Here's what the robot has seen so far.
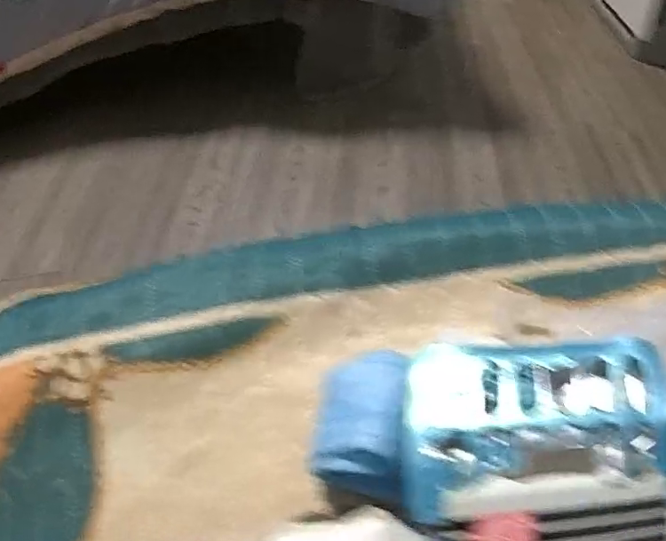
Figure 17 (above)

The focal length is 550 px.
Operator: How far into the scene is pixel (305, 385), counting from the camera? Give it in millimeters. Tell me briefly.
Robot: 237 millimeters.
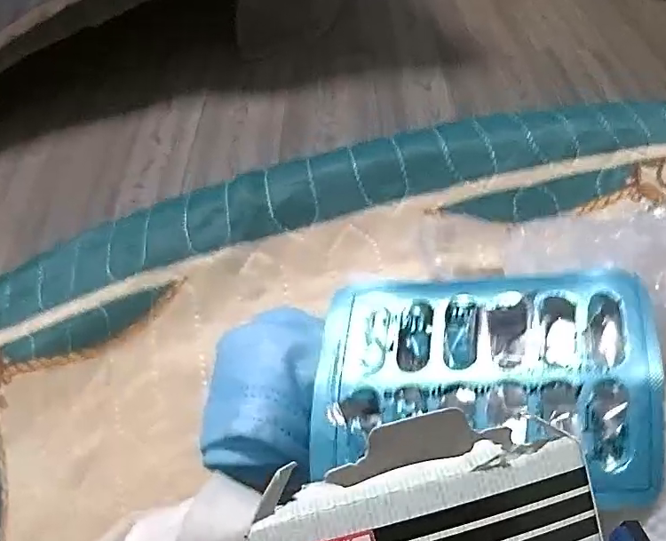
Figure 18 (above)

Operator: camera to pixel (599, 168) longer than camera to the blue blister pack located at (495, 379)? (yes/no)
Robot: yes
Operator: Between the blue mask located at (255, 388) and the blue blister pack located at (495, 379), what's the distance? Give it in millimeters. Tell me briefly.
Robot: Approximately 68 millimeters.
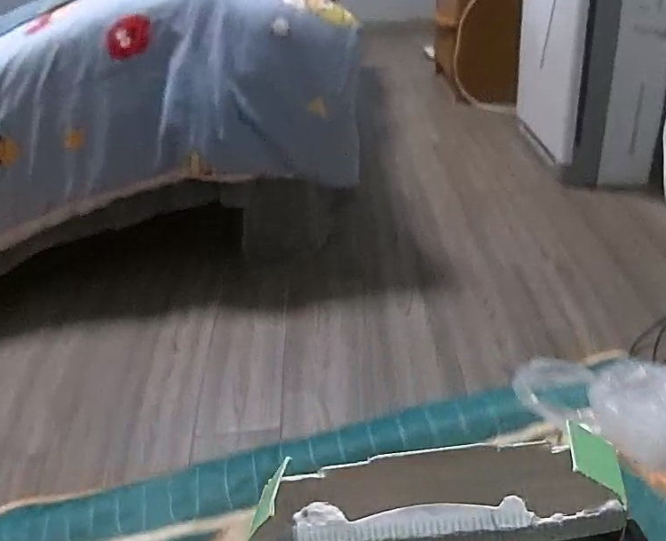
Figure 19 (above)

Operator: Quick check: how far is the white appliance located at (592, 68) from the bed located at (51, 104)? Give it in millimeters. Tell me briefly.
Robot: I get 1008 millimeters.
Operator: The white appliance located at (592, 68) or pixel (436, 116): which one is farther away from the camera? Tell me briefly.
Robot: Pixel (436, 116) is further.
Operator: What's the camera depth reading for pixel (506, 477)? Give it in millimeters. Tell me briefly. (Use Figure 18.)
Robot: About 97 millimeters.
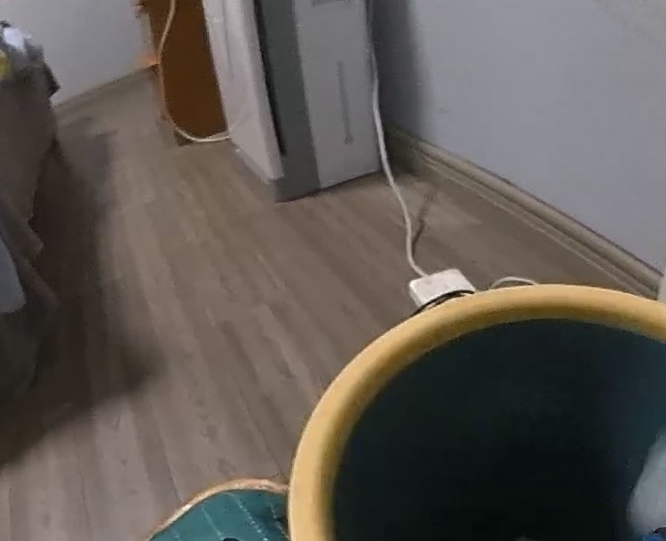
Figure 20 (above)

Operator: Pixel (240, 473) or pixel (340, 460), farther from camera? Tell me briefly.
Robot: Pixel (240, 473) is the more distant one.
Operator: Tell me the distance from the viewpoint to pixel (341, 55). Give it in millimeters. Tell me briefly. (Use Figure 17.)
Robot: The depth is 844 millimeters.
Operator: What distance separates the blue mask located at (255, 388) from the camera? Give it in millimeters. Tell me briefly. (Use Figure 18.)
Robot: Around 155 millimeters.
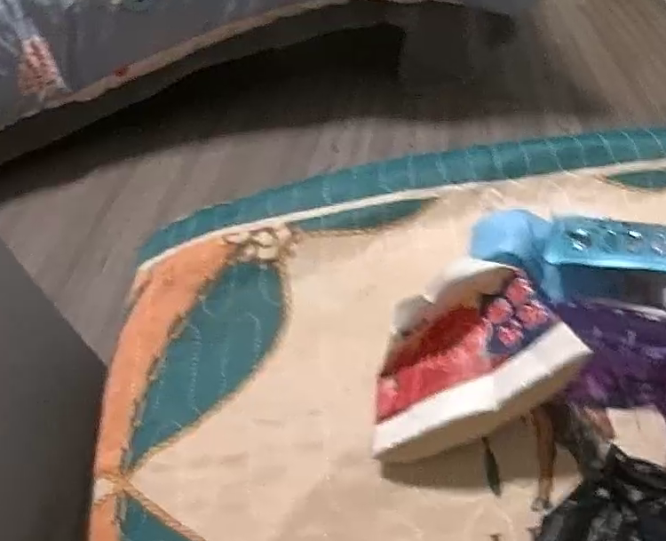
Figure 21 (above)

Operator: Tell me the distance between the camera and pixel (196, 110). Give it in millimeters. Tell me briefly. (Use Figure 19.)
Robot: Around 777 millimeters.
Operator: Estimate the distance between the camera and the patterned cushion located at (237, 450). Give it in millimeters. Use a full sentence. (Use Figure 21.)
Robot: The camera is 253 millimeters from the patterned cushion located at (237, 450).
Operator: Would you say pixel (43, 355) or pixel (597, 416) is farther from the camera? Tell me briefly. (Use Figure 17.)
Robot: Pixel (43, 355), it's more distant.
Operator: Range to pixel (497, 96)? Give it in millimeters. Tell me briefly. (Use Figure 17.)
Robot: Roughly 853 millimeters from the viewpoint.
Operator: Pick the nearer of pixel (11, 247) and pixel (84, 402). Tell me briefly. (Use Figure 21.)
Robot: Going with pixel (84, 402).
